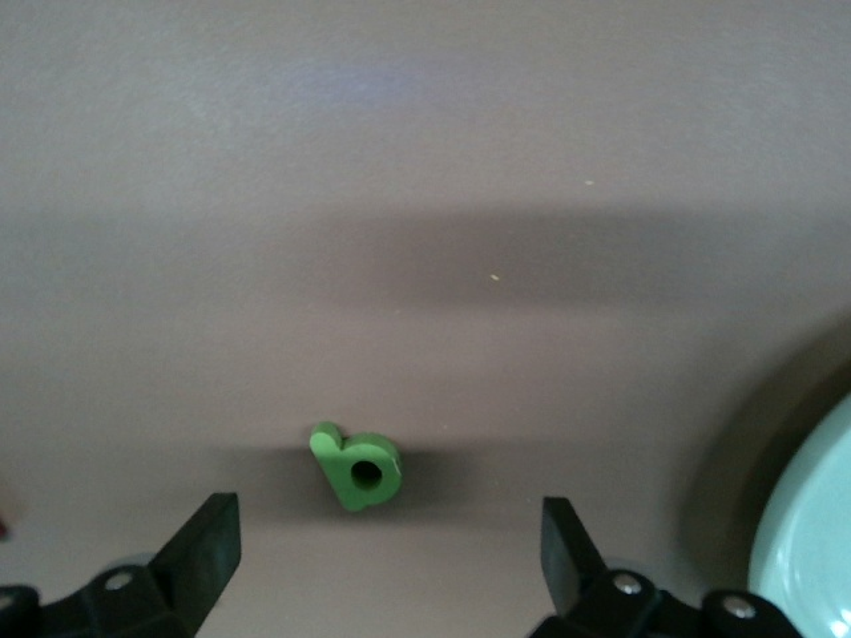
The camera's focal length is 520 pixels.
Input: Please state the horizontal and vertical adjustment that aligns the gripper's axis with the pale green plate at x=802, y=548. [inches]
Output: 5.6 to the right / 0.8 down
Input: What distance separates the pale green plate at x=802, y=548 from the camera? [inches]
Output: 7.0
